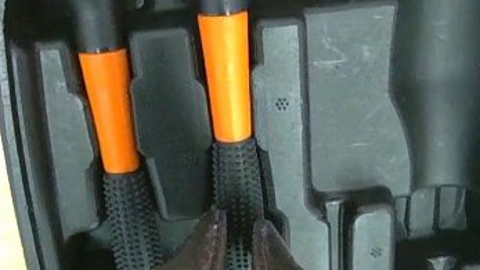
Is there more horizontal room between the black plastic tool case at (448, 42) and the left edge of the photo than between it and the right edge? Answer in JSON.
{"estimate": "yes"}

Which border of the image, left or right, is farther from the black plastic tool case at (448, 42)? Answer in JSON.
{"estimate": "left"}

